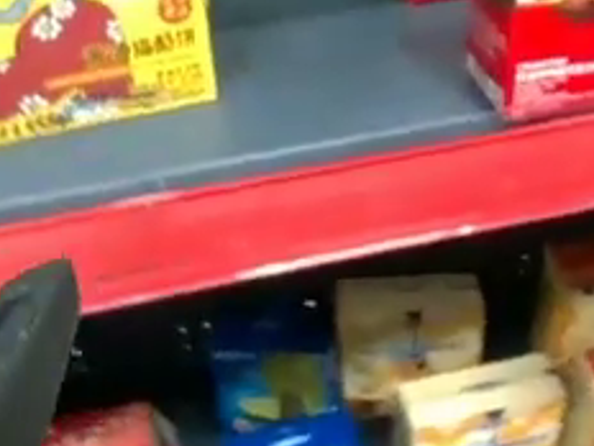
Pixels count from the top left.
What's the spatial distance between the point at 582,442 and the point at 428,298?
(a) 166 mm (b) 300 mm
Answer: a
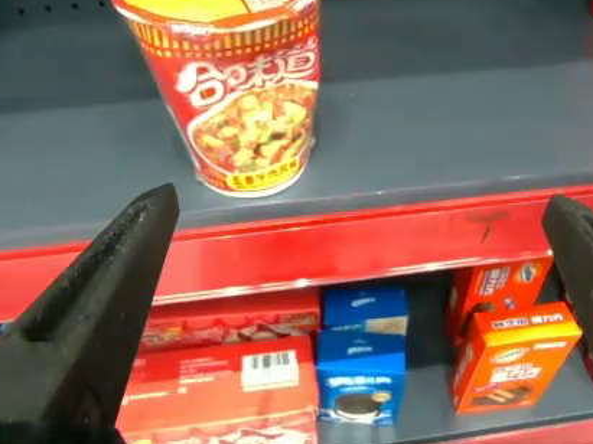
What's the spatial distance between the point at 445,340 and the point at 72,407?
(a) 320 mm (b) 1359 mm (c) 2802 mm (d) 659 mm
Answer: d
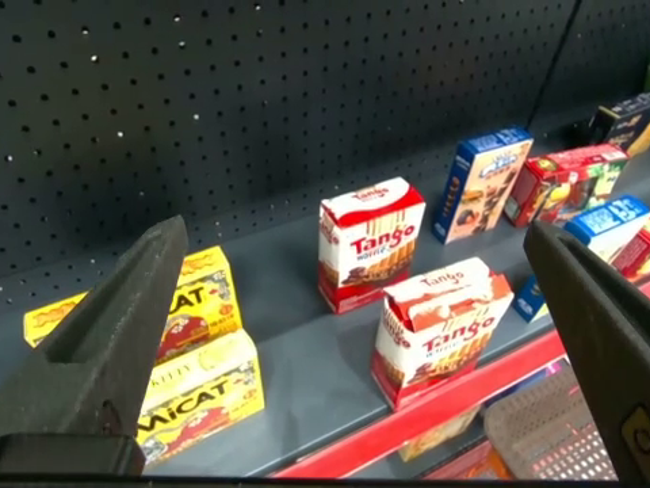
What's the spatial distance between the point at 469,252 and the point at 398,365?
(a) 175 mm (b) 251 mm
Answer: b
